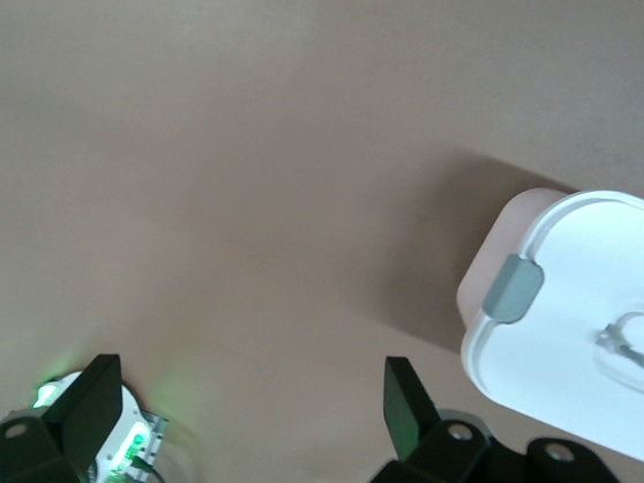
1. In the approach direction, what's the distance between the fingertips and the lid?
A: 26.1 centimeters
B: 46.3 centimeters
A: 26.1 centimeters
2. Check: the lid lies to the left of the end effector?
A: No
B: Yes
A: No
